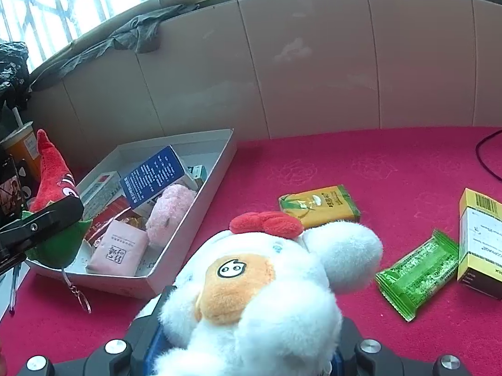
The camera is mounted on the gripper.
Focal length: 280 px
| camera-nearest of the green wrapper at column 417, row 274 and the yellow-green packet at column 320, row 205 | the green wrapper |
| the yellow box at column 486, row 242/the pink plush at column 172, row 212 farther from lens | the pink plush |
| larger camera distance the cup at column 23, row 145 or the white plush chicken at column 260, row 320 | the cup |
| est. length of the pink plush at column 172, row 212 | 3.0 in |
